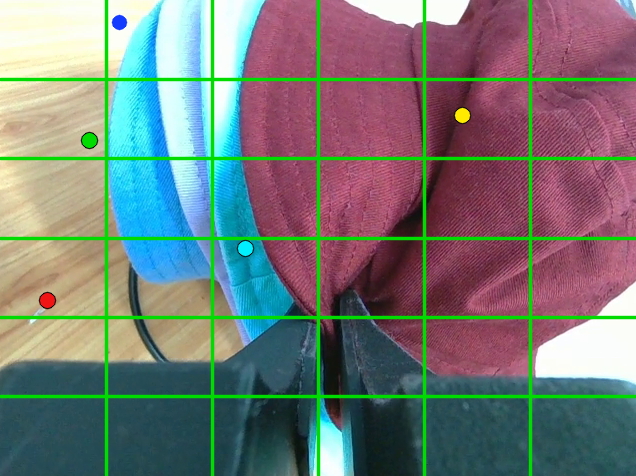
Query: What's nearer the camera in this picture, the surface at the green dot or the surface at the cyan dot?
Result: the surface at the cyan dot
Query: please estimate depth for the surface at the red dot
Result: 0.221 m
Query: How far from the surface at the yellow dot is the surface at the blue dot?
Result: 0.261 m
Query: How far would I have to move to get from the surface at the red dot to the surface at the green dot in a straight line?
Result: 0.095 m
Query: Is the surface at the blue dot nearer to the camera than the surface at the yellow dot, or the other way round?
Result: the surface at the yellow dot
